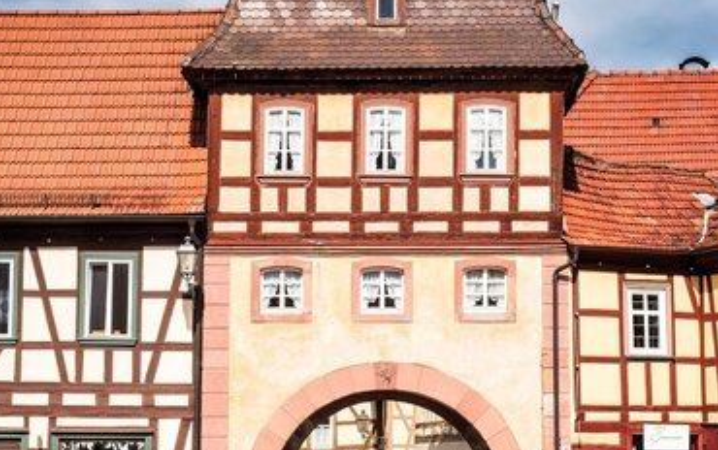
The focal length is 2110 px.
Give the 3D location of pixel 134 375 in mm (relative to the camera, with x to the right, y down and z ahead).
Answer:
(-3927, 2635, 36947)

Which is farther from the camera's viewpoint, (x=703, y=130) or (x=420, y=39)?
(x=703, y=130)

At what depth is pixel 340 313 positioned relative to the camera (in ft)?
120

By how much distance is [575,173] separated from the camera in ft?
126

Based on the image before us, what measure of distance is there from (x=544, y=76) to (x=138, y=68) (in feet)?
27.1

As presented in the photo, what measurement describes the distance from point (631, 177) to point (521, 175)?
359 cm

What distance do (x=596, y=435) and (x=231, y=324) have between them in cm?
672

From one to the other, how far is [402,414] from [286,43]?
22334mm

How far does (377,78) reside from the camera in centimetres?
3692

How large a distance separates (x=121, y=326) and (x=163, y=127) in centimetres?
403

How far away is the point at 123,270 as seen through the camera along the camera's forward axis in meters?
37.3

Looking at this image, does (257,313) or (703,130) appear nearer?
(257,313)

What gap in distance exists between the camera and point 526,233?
3663 cm

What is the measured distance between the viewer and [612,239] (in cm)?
3734

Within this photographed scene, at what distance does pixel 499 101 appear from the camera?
36.9 metres

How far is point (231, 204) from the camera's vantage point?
3689 centimetres

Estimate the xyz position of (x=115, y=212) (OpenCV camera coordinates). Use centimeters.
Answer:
(-428, -22, 3697)

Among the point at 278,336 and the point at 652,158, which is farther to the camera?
the point at 652,158

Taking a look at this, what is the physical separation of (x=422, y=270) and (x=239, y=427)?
4152mm

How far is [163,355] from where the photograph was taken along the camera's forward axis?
3691cm

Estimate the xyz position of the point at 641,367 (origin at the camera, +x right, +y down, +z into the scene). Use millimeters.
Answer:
(5035, 2542, 37676)
